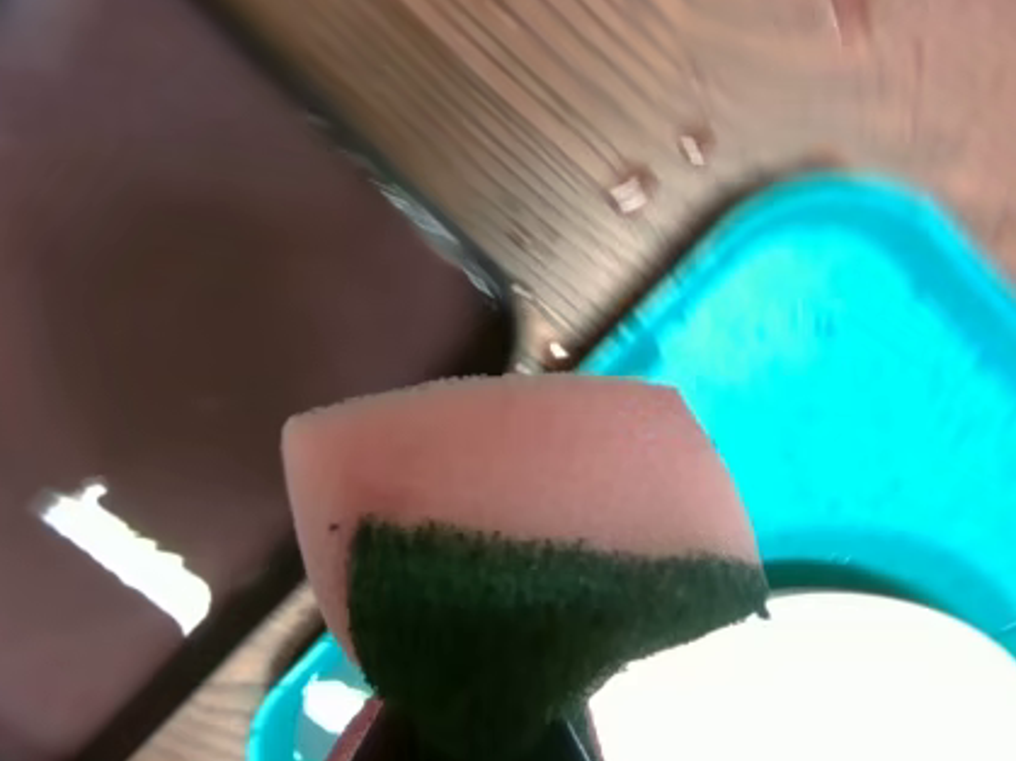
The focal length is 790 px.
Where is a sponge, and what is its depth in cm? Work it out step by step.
Position in the image: (498, 619)
Edge pixels: (539, 734), (561, 542)
Apparent size = sqrt((561 - 539)^2 + (734 - 542)^2) = 193 px
True size ≈ 1.8 cm
Distance = focal length * true size / apparent size = 790 * 1.8 / 193 = 7.4 cm
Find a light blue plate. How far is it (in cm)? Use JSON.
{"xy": [956, 485], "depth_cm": 26.7}
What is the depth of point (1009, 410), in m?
0.26
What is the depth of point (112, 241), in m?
0.24
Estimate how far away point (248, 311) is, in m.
0.25
